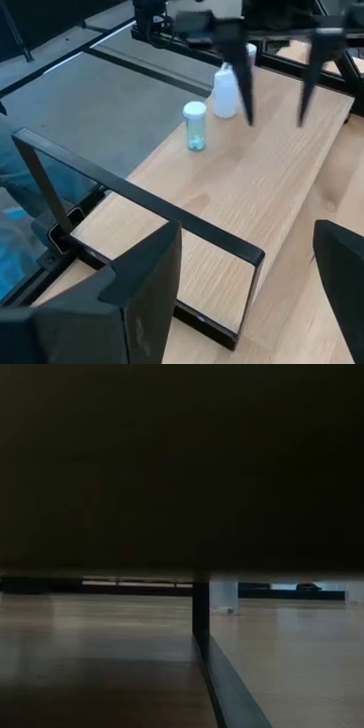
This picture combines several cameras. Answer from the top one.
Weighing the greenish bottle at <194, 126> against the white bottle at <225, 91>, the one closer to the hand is the greenish bottle.
